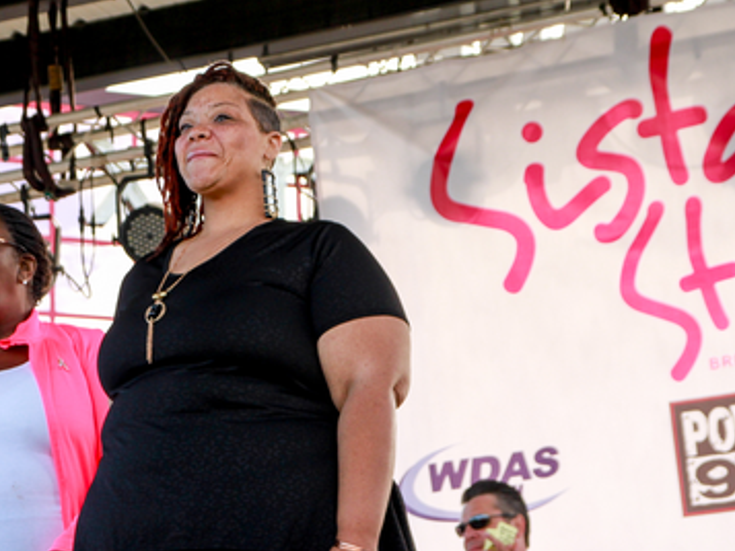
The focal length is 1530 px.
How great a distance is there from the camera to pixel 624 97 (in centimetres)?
417

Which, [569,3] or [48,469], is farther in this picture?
[569,3]

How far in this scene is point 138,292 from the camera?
6.26 ft

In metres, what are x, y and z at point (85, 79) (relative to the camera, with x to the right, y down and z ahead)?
(-1.11, -0.77, 5.93)

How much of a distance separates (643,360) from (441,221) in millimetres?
670

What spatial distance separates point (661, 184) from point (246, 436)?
2.60 metres

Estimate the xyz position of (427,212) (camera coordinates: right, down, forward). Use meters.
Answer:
(0.17, -0.18, 4.30)

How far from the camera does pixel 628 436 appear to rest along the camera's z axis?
402 cm

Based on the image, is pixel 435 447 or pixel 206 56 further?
pixel 206 56

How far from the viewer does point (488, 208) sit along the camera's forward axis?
13.9 feet

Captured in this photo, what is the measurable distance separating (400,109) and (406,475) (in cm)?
104

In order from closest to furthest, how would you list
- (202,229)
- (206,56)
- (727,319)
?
(202,229) < (727,319) < (206,56)

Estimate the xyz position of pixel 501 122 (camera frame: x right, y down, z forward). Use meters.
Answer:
(0.37, -0.42, 4.29)

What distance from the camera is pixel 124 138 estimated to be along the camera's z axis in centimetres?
978

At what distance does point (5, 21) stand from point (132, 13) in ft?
1.90

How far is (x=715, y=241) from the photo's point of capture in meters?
4.05

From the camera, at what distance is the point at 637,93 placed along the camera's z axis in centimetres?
416

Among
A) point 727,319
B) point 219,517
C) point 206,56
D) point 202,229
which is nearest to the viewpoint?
point 219,517

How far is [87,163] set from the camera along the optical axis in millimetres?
7538

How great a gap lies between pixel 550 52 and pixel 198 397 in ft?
8.86

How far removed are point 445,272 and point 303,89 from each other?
2.95m

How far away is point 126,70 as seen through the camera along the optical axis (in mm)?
5902
